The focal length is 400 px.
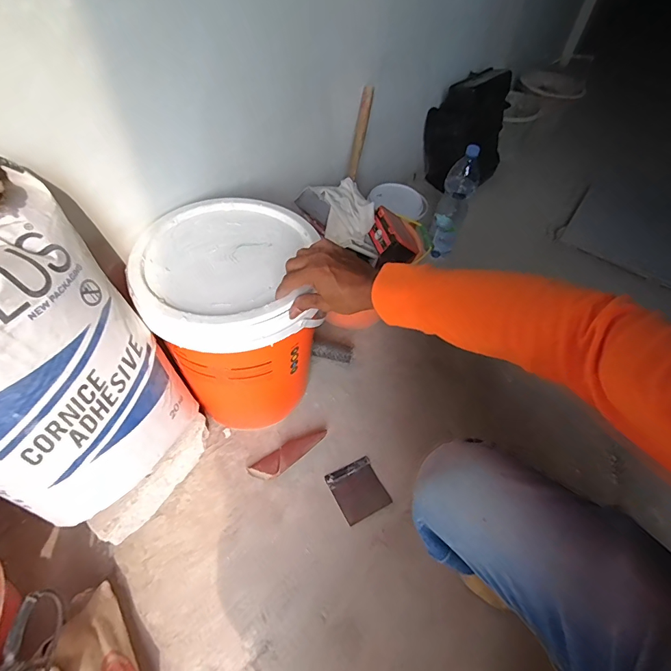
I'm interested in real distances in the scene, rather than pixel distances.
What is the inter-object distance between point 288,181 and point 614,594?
3.033 feet

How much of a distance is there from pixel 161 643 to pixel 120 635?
7.3 cm

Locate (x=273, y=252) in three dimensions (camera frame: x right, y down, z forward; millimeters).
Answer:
(-103, -138, 668)

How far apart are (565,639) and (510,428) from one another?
570 mm

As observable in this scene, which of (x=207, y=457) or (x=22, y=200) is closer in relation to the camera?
(x=22, y=200)

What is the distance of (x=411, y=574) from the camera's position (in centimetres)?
71.8

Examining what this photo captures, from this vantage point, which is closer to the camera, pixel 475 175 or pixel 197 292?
pixel 197 292

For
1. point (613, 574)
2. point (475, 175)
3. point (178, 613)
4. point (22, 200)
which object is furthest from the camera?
point (475, 175)

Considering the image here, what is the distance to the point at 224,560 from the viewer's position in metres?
0.71

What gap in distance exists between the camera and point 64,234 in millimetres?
467

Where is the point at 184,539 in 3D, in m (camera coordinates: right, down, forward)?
(-0.276, 0.373, 0.735)

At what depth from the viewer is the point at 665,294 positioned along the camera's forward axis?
1.25 metres

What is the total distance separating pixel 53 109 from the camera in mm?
498

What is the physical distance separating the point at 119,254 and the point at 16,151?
202 mm

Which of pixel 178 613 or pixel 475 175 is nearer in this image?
pixel 178 613

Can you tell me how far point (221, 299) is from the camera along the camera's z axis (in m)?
0.60

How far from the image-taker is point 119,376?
1.754 feet

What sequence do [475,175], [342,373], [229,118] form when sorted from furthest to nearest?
[475,175]
[342,373]
[229,118]

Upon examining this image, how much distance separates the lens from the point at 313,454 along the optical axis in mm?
850

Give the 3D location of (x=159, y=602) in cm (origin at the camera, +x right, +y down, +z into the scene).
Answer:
(-29.8, 45.2, 67.9)

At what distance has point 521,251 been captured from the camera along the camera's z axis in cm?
155.5

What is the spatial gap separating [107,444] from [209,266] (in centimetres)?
30.1

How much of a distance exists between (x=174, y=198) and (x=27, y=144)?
24.1cm
